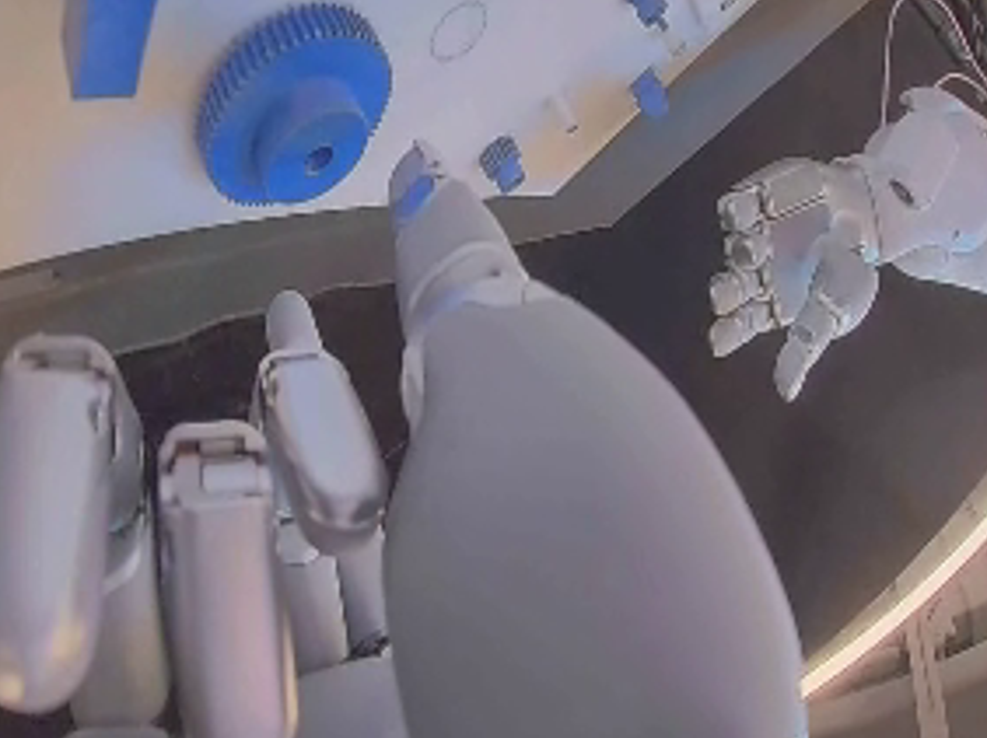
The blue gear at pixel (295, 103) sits 11.6 centimetres from the camera.
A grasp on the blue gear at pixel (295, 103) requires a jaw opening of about 5.8 centimetres.
